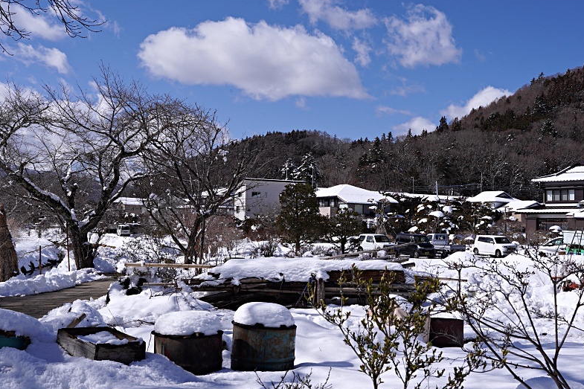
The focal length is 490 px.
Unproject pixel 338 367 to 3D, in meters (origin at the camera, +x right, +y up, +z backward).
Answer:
(0.63, -2.33, -6.69)

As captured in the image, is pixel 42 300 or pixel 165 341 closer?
pixel 165 341

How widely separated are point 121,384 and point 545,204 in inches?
1942

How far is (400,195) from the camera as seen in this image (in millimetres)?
44624

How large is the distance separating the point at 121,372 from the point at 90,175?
15736 mm

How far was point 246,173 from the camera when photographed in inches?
638

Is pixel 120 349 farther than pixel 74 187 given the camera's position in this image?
No

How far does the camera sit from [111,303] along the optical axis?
10.5 meters

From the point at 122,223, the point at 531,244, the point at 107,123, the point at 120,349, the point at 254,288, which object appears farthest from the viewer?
the point at 122,223

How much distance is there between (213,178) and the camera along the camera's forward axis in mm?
16449

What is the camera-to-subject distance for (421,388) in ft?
17.9

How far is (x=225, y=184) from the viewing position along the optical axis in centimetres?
1730

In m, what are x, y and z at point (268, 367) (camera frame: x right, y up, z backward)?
(-0.32, -2.31, -6.65)

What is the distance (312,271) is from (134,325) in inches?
186

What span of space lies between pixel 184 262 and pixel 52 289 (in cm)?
387

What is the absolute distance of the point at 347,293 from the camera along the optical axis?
1238 cm

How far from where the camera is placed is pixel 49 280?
14775 millimetres

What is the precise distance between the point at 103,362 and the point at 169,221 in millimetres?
14375

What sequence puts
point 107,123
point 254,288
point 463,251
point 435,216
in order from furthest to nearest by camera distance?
point 435,216 > point 463,251 > point 107,123 > point 254,288

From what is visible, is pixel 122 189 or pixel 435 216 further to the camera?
pixel 435 216

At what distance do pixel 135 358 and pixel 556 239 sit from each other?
96.9 feet

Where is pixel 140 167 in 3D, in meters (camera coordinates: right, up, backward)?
(-5.83, 1.04, -18.97)

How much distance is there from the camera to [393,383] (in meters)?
5.74
